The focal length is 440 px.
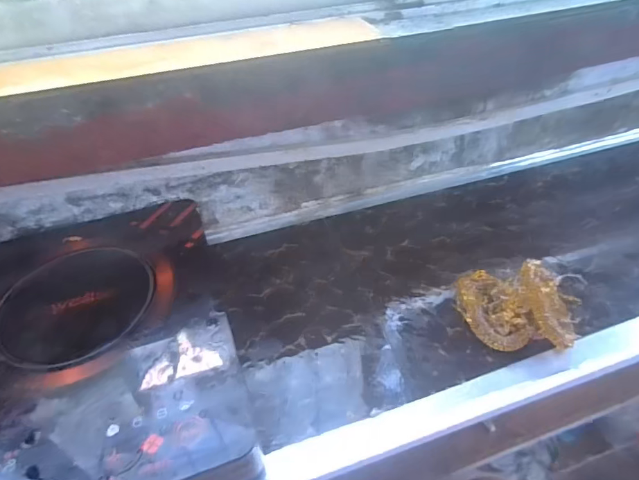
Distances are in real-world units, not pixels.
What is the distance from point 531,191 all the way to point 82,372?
749 mm

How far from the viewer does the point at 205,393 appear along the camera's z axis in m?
0.414

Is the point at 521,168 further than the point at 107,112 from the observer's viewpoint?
Yes

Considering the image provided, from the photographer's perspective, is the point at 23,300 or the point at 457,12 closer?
the point at 23,300

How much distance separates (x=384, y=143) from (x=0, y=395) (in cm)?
57.6

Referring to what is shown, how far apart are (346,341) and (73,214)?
1.388ft

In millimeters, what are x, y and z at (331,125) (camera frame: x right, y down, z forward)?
(18, -169, 646)

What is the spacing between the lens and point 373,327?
56.2cm

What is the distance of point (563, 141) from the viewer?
855 mm

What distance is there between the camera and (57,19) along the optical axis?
0.513 m

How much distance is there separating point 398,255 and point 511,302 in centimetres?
17.6

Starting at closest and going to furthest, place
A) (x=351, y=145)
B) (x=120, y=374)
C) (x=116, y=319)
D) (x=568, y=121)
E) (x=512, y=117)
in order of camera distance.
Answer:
(x=120, y=374) < (x=116, y=319) < (x=351, y=145) < (x=512, y=117) < (x=568, y=121)

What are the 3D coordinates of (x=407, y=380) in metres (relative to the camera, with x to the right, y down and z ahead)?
(0.101, 0.162, 0.504)

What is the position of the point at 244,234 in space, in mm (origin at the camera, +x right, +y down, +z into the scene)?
(-121, -8, 710)

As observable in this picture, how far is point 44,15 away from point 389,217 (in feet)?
1.760

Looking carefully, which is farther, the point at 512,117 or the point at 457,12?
the point at 512,117

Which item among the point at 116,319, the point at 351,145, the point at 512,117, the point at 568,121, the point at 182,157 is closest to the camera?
the point at 116,319

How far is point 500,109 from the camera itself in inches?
29.14

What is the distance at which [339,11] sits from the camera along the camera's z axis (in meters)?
0.604

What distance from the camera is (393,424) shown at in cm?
71.9

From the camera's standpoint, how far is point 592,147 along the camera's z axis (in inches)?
35.75

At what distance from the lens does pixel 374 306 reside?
1.922 feet

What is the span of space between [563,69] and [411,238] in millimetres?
394
